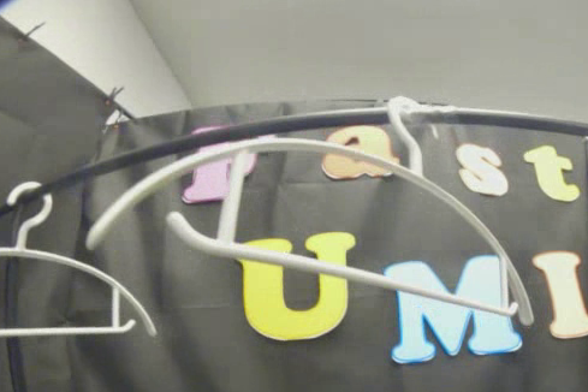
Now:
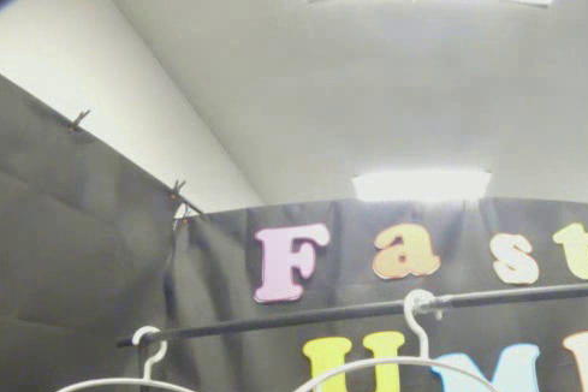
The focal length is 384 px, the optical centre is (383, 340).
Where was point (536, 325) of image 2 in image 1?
[505, 238]
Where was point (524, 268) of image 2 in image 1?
[493, 180]
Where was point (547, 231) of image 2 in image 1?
[518, 149]
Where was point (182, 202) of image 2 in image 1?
[116, 109]
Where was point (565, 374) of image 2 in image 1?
[535, 294]
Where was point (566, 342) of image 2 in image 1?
[537, 260]
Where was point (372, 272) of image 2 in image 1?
[320, 171]
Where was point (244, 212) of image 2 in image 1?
[182, 114]
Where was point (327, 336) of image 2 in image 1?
[264, 236]
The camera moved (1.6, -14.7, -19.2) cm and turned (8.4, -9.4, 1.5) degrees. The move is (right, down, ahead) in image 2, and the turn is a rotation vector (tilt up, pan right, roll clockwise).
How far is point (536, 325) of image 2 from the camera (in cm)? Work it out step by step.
Same point in image 1: (505, 238)
Lens distortion: too large to triangulate
Depth by eye ≈ 129.0 cm
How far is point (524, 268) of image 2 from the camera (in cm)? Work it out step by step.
Same point in image 1: (493, 180)
Lens distortion: too large to triangulate
Depth by eye ≈ 136.1 cm
